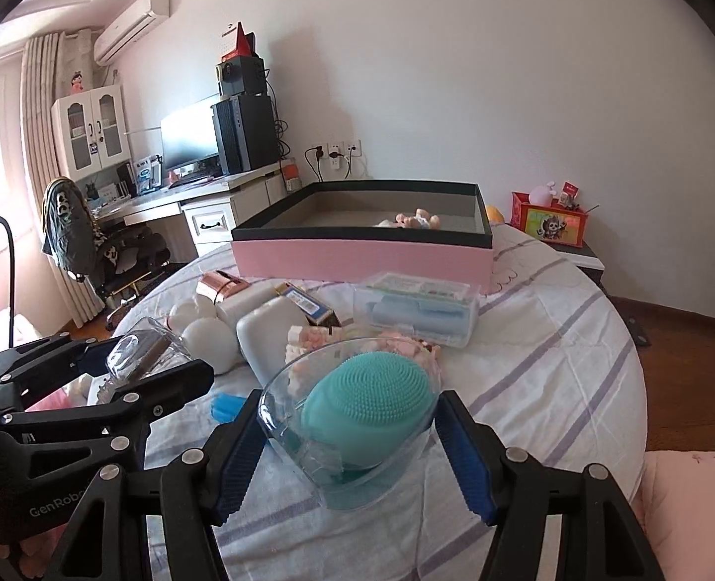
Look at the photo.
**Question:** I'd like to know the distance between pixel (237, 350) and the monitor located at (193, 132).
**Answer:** Approx. 173.1 cm

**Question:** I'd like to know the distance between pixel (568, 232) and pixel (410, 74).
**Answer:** Approx. 98.7 cm

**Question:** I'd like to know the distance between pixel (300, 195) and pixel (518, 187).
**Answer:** Approx. 120.5 cm

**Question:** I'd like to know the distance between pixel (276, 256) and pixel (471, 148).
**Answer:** Approx. 127.0 cm

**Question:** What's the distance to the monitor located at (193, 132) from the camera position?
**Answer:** Approx. 139.0 cm

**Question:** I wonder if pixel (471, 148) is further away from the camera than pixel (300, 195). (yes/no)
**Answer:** Yes

